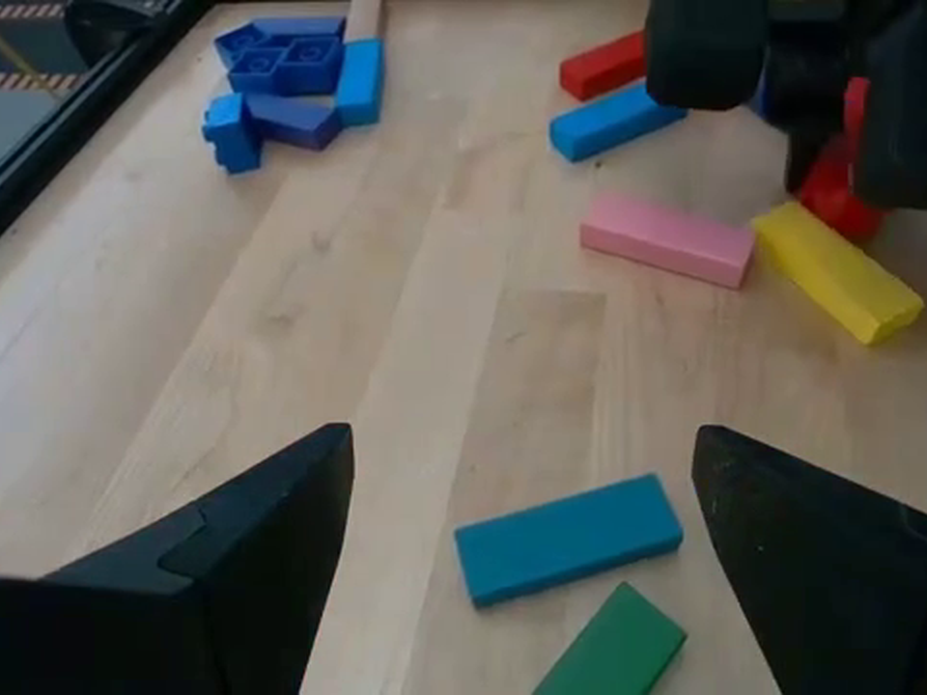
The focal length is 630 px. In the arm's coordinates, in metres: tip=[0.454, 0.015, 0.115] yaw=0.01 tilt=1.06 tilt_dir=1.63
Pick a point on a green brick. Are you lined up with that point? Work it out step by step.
Green brick: at (611, 643)
Spot straight below the gripper: (537, 650)
Error right in the picture ≈ 0.022 m
Error up in the picture ≈ -0.002 m
Picture right, in the arm's axes = (cos(yaw), sin(yaw)) = (cos(0.01), sin(0.01)) = (1.000, 0.010)
Picture up, in the arm's axes = (-sin(yaw), cos(yaw)) = (-0.010, 1.000)
Move = error right × picture right + error up × picture up = 0.022 × (1.000, 0.010) + (-0.002) × (-0.010, 1.000) = (0.022, -0.002) m
New position = tip + move = (0.454, 0.015) + (0.022, -0.002) = (0.476, 0.013) m
Length of the move = √(0.022² + (-0.002)²) = 0.022 m
Lined up (within 0.02 m)? 0.022 ≥ 0.02, so no
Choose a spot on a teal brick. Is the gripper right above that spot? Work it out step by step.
Teal brick: at (568, 537)
Spot straight below the gripper: (537, 650)
Error right in the picture ≈ 0.013 m
Error up in the picture ≈ 0.030 m
Picture right, in the arm's axes = (cos(yaw), sin(yaw)) = (cos(0.01), sin(0.01)) = (1.000, 0.010)
Picture up, in the arm's axes = (-sin(yaw), cos(yaw)) = (-0.010, 1.000)
Move = error right × picture right + error up × picture up = 0.013 × (1.000, 0.010) + 0.030 × (-0.010, 1.000) = (0.013, 0.030) m
New position = tip + move = (0.454, 0.015) + (0.013, 0.030) = (0.467, 0.045) m
Length of the move = √(0.013² + 0.030²) = 0.033 m
Lined up (within 0.02 m)? 0.033 ≥ 0.02, so no
